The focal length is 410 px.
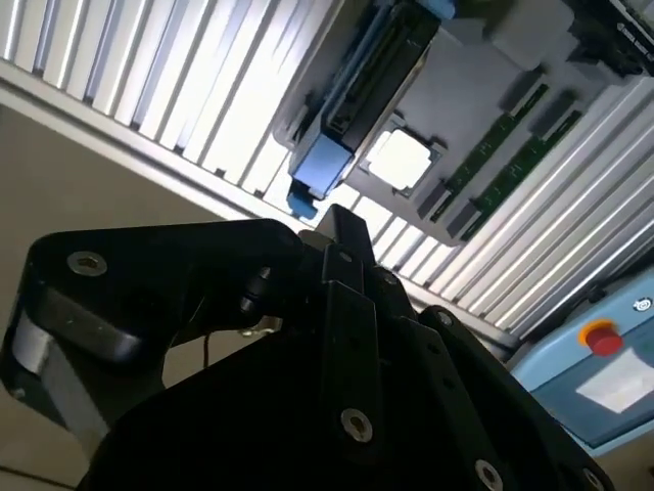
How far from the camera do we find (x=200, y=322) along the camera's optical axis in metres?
0.096

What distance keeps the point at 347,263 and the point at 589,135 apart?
0.337 metres

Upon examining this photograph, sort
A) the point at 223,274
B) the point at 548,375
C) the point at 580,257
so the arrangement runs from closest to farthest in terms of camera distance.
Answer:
the point at 223,274 → the point at 580,257 → the point at 548,375

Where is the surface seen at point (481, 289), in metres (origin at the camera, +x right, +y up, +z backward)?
(0.167, -0.048, -0.432)

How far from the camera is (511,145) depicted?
1.136 ft

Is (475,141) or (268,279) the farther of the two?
(475,141)

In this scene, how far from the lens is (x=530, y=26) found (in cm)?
18.3

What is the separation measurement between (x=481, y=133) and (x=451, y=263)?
135 millimetres

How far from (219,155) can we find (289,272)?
0.278m

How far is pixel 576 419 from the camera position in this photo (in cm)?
49.4

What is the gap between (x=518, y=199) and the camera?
14.92 inches

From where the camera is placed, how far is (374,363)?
0.259 feet

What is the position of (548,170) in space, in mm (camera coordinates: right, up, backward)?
(202, 68, -364)

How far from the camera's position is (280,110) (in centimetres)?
33.7

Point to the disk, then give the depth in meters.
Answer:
(363, 88), 0.186 meters

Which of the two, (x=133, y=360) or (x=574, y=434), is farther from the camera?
(x=574, y=434)

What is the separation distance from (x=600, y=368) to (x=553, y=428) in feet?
1.461

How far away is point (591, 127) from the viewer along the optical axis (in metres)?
0.345
